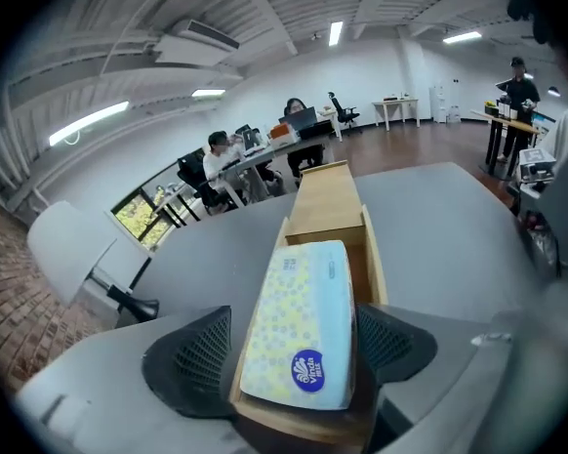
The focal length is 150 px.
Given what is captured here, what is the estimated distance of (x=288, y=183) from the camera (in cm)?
232.0

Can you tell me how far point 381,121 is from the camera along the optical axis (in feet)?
9.51

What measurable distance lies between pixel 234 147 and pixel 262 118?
8.928ft

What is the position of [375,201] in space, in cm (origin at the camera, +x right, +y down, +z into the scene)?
(19.0, -5.4, 27.4)

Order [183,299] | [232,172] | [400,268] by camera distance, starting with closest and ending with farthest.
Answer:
1. [400,268]
2. [183,299]
3. [232,172]

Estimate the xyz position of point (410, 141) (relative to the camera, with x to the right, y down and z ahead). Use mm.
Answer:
(2279, -1585, 1941)

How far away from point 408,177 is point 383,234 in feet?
0.67

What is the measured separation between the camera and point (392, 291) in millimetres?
150

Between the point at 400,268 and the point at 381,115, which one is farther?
the point at 381,115

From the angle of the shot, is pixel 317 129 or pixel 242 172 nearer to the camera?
pixel 317 129

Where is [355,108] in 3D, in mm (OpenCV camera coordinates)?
(1745, -2945, 2850)

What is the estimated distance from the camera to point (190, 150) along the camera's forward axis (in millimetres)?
3272

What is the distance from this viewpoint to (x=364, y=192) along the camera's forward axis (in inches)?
12.19

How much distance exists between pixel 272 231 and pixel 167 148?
4.11m

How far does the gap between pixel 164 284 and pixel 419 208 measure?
67.0cm

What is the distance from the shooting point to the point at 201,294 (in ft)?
0.92

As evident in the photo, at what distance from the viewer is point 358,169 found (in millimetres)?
1900

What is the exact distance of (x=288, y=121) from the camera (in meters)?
1.19

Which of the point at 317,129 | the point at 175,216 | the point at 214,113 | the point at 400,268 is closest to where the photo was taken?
the point at 400,268

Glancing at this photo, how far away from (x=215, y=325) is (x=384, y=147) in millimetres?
3039

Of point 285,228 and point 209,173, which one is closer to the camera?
point 285,228

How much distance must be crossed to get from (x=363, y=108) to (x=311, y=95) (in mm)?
1325

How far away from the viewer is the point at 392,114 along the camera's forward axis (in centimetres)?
269.1
